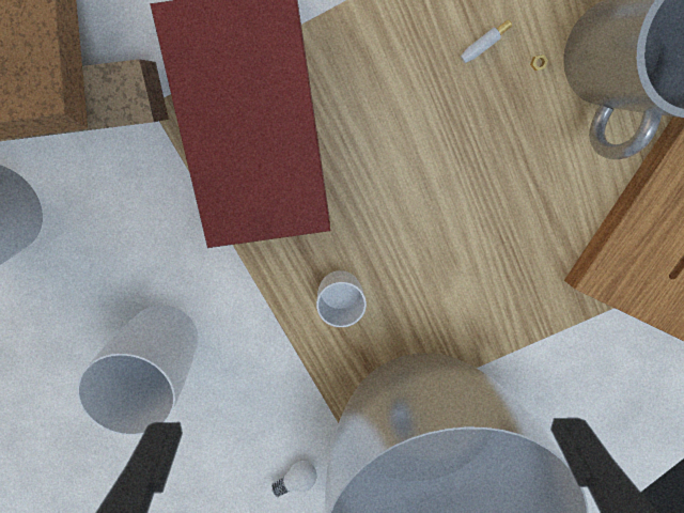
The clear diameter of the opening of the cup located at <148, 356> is 6.2 centimeters.
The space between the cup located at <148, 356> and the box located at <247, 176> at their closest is 7.2 centimeters.
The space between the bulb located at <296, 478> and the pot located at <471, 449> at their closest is 3.1 centimeters.
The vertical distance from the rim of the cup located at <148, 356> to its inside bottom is 8.3 centimeters.
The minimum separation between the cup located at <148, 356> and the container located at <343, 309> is 10.2 centimeters.
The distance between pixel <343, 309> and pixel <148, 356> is 15.4 centimeters.
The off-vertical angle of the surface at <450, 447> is 90 deg.
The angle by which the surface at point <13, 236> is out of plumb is 3 deg.
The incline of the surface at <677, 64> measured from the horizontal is 87 deg.
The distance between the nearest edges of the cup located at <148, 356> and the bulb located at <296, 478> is 13.6 centimeters.
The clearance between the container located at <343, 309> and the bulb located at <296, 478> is 15.0 centimeters.
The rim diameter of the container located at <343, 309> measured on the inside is 3.5 centimeters.
